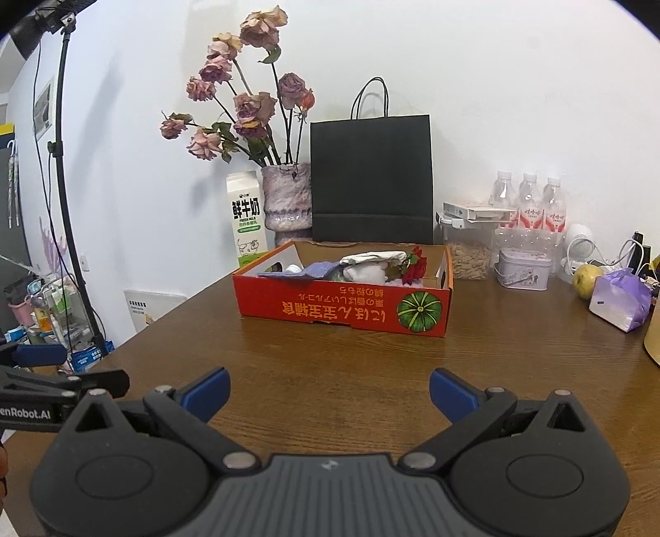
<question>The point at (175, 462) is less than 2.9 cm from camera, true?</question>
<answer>no</answer>
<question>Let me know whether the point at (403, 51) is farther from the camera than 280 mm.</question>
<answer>yes</answer>
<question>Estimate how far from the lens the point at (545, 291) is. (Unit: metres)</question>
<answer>0.493 m</answer>
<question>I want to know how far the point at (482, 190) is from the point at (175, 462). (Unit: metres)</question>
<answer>0.701 m</answer>
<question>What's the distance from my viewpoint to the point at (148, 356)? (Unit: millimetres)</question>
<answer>378 mm</answer>
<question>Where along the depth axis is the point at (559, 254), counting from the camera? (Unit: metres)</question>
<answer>0.531 m</answer>
